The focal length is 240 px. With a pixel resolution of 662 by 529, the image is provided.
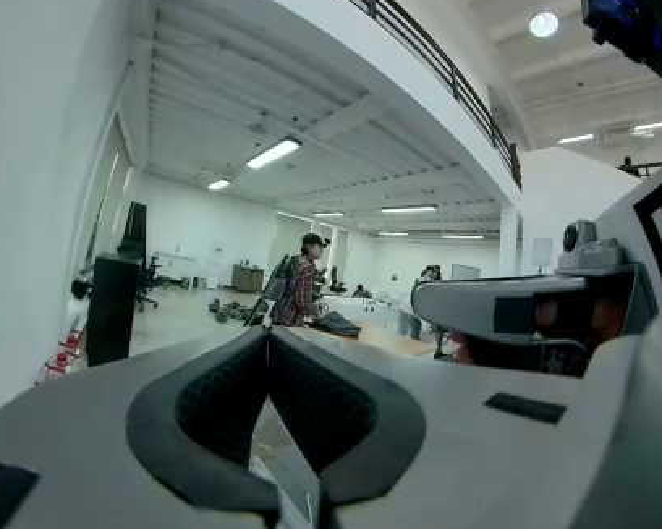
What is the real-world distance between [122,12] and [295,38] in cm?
107.5

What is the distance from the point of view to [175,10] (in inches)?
33.83

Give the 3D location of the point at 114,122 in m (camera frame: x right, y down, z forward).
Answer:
(-2.468, -1.594, 1.786)

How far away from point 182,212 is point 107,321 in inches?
160.96

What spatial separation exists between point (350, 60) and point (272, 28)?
21.07 inches

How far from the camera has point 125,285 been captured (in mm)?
1689

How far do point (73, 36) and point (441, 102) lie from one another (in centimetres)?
258.5

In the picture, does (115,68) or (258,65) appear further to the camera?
(258,65)

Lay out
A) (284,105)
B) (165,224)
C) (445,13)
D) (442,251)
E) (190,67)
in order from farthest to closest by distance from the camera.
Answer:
(442,251) > (165,224) > (445,13) > (284,105) > (190,67)

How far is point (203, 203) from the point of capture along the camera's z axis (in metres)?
5.223

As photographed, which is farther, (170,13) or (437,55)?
(437,55)

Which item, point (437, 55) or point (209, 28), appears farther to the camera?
point (437, 55)

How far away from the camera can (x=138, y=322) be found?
2.839 m

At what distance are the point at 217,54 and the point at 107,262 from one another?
2.054 m

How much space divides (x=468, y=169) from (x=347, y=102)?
1702 millimetres

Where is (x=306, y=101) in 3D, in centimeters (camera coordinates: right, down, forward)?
(-16.8, -157.9, 205.1)

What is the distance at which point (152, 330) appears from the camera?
282.9 cm

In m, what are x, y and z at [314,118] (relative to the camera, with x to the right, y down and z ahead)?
(-0.114, -1.573, 2.379)

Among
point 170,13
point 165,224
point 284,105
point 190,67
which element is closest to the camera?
point 170,13

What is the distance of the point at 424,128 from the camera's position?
201.4cm

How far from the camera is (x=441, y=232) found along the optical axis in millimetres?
6814

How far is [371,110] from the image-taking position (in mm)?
2001

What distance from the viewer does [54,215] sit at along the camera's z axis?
2.601 feet
